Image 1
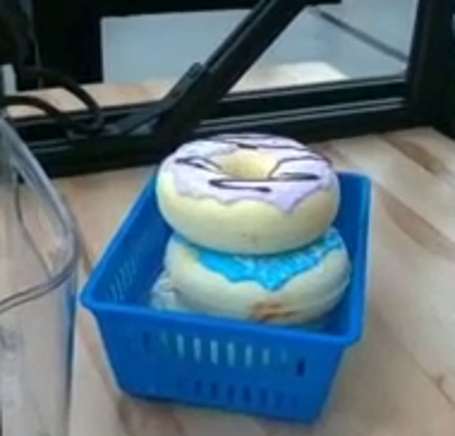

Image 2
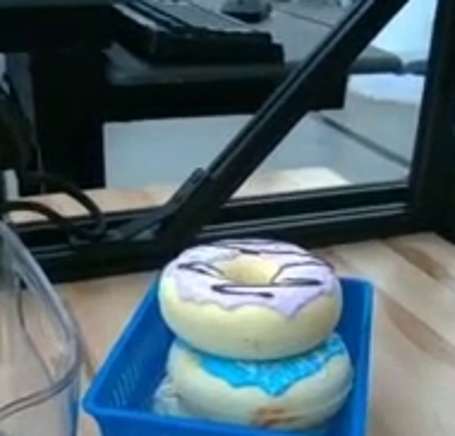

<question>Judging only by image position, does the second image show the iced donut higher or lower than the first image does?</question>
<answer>lower</answer>
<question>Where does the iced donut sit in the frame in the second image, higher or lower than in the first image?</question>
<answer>lower</answer>
